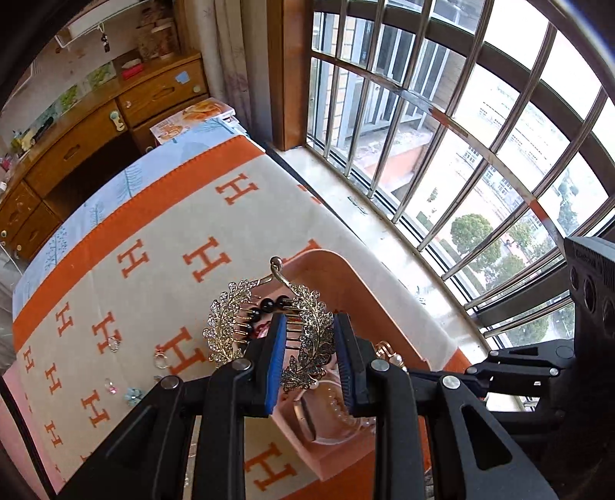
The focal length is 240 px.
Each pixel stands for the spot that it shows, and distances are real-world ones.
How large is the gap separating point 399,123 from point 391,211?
0.972 feet

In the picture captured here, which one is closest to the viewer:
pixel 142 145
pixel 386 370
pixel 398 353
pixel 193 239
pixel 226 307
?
pixel 386 370

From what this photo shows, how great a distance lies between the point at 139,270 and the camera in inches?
9.74

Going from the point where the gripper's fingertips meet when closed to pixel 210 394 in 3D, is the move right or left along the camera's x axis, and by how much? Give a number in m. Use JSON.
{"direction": "left", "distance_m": 0.030}

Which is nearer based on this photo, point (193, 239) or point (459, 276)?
point (193, 239)

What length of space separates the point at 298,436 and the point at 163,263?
24.4cm

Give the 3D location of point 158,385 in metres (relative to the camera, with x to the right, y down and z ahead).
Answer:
(-0.051, 0.043, 0.062)

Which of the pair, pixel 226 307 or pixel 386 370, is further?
pixel 226 307

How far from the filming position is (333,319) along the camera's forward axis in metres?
0.118

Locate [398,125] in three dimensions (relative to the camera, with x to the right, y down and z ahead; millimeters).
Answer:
(224, -330, 475)

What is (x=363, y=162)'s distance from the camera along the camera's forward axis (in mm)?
698

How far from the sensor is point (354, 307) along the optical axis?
231mm

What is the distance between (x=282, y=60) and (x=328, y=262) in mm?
671

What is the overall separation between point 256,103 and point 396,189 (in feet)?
2.144

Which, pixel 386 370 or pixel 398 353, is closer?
pixel 386 370

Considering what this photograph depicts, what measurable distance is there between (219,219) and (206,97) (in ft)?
2.535

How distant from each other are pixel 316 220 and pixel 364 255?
0.233 feet

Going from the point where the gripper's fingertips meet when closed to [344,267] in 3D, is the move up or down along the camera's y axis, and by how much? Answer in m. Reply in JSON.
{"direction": "up", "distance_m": 0.029}

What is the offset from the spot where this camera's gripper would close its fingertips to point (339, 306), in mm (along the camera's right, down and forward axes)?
(34, 11, 105)

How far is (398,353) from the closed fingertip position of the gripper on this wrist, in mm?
122

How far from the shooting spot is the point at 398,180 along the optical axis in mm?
606

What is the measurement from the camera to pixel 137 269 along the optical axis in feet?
0.814

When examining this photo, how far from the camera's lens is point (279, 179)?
313 millimetres

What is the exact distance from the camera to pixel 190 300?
0.775ft

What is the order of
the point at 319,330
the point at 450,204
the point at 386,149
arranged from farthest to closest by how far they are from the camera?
the point at 386,149, the point at 450,204, the point at 319,330

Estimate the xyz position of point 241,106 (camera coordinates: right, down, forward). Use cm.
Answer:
(-26.7, -64.3, 80.8)

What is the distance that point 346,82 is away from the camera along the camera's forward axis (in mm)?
533
